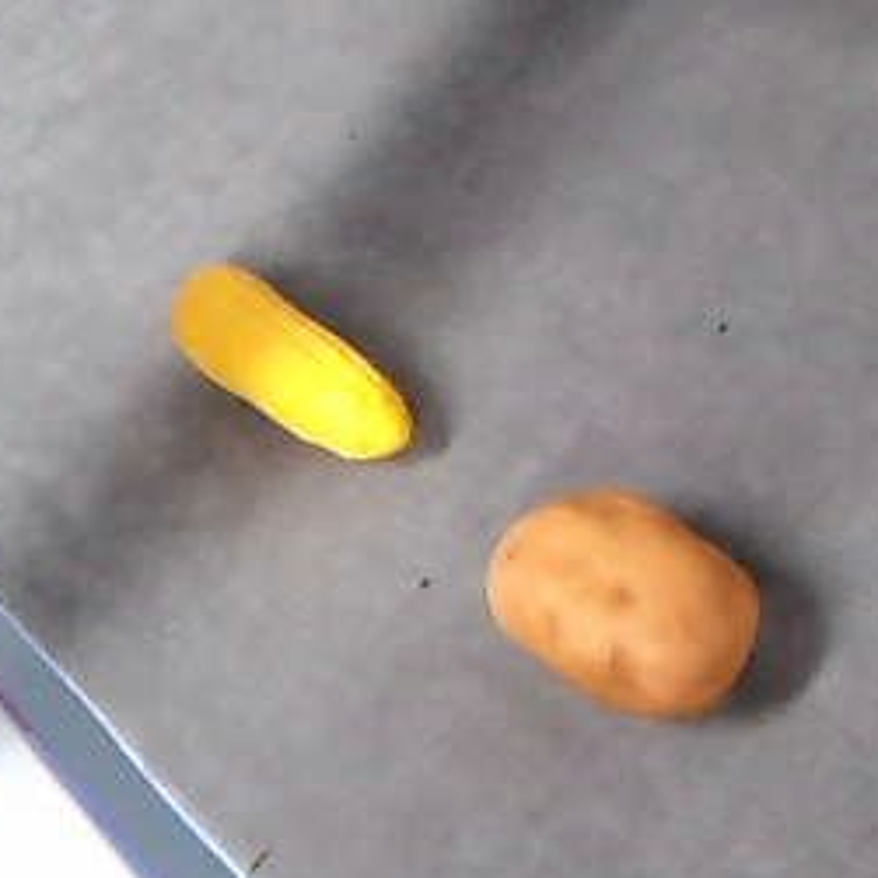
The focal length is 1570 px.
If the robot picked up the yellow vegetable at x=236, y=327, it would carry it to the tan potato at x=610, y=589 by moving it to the right in the frame.
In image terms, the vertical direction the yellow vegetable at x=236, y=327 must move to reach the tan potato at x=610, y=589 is down.
